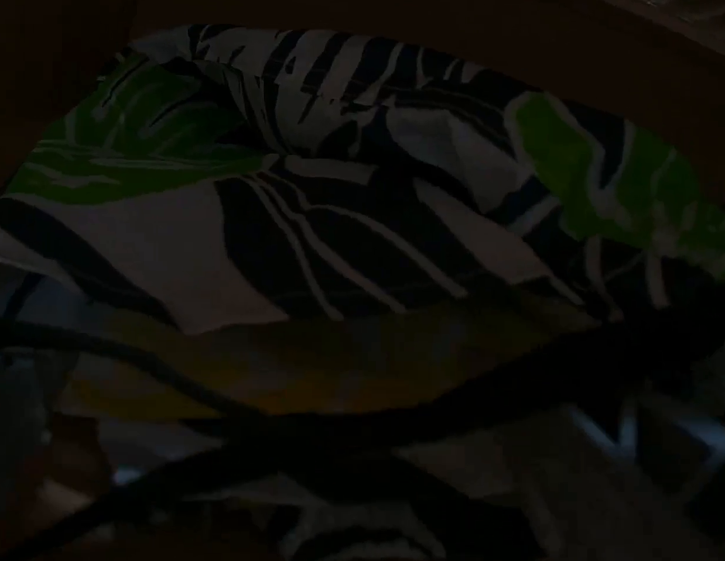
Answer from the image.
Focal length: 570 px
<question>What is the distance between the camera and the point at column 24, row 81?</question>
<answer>About 246 millimetres</answer>
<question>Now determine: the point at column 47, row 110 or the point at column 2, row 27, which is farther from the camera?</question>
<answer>The point at column 47, row 110</answer>
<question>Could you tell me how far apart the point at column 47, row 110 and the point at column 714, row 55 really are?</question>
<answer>About 300 millimetres</answer>
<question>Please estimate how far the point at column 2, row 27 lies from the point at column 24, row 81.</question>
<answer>About 33 millimetres</answer>
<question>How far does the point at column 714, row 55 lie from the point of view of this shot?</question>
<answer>About 189 millimetres</answer>
